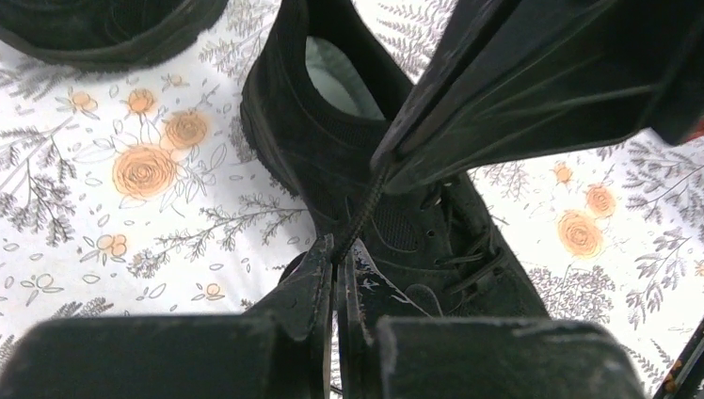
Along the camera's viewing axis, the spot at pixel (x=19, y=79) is 0.271 m out.
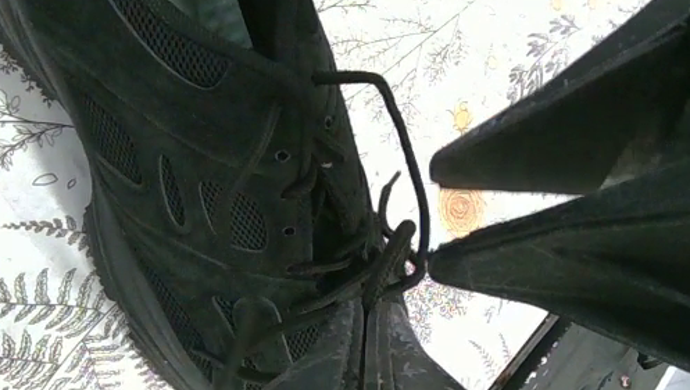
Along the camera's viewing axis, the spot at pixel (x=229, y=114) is 0.178 m out.
